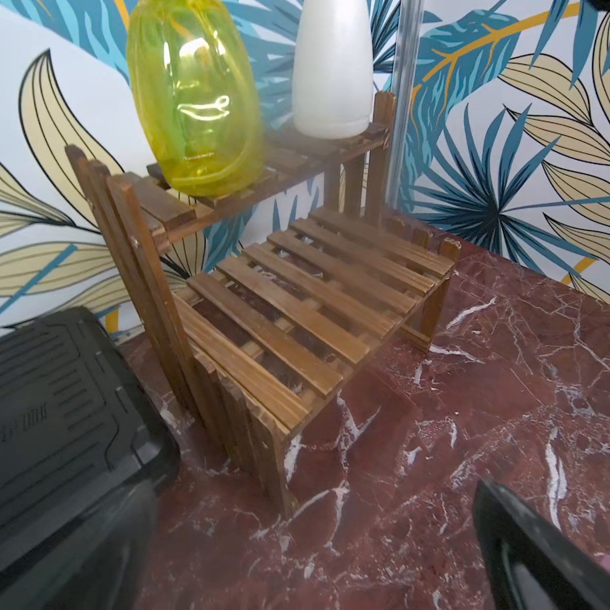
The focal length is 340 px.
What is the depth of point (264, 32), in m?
0.51
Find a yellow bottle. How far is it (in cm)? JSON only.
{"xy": [193, 87], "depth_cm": 20.9}
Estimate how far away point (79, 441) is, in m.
0.33
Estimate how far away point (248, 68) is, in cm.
23.7
